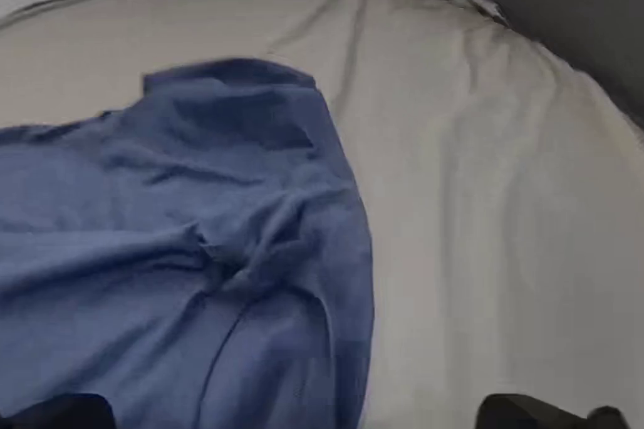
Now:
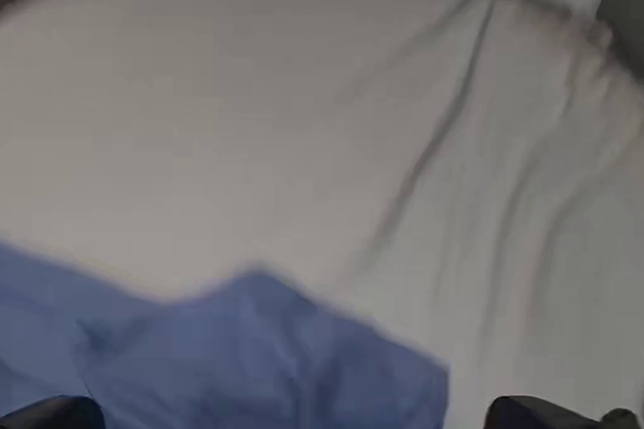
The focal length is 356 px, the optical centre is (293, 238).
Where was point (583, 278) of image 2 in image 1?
[560, 279]
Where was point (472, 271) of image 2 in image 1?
[399, 320]
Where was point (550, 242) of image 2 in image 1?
[502, 241]
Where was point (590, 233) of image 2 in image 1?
[548, 215]
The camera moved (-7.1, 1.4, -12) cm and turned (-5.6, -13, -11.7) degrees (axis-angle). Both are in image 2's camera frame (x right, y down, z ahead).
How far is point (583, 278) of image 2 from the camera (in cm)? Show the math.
Same point in image 1: (560, 279)
Lens distortion: too large to triangulate
Depth ≈ 28.8 cm
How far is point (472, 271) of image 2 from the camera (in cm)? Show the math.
Same point in image 1: (399, 320)
Lens distortion: too large to triangulate
Depth ≈ 29.7 cm
